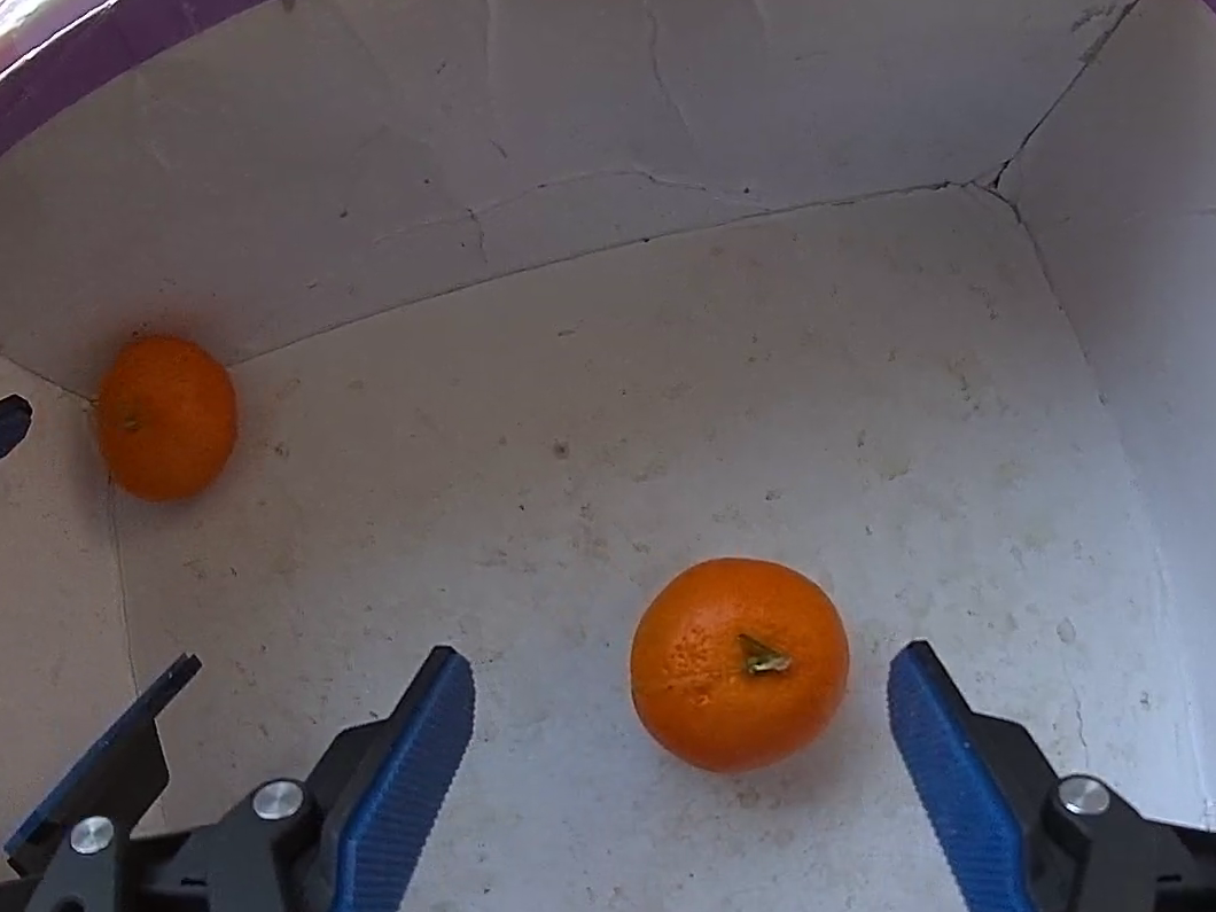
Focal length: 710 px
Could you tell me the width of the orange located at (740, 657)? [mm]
42 millimeters
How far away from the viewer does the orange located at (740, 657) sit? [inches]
5.0 inches
